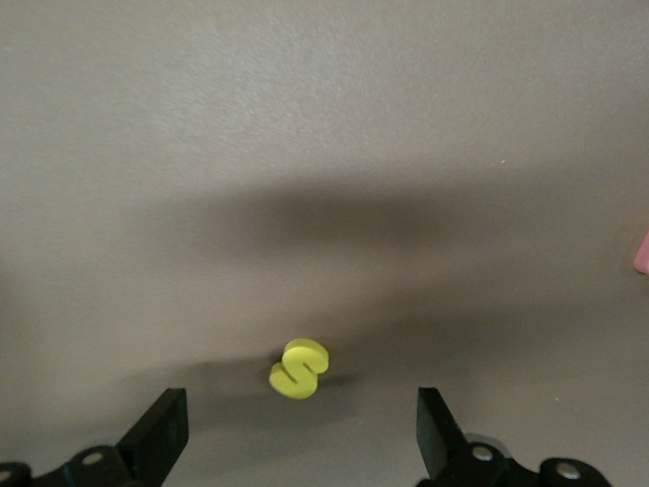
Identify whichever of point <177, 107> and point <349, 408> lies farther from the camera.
point <349, 408>
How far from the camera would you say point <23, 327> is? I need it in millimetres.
165
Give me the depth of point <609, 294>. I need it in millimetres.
169
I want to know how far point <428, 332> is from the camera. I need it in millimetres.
171
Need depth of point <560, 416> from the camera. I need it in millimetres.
182
